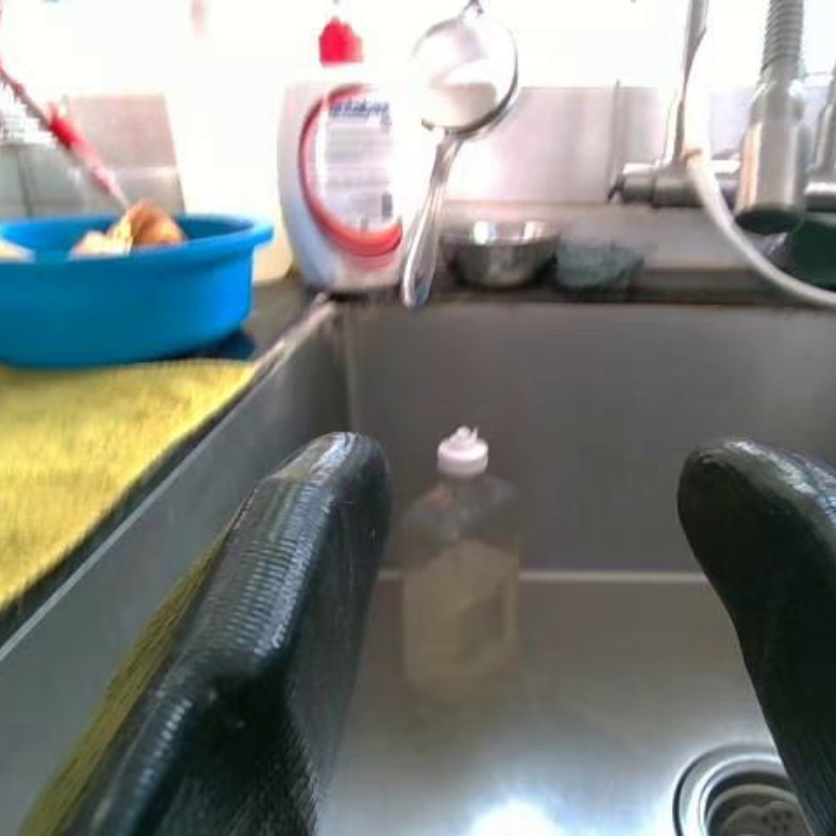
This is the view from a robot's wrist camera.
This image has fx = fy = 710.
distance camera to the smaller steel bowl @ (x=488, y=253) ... 17.9 inches
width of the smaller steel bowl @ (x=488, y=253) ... 2.9 inches
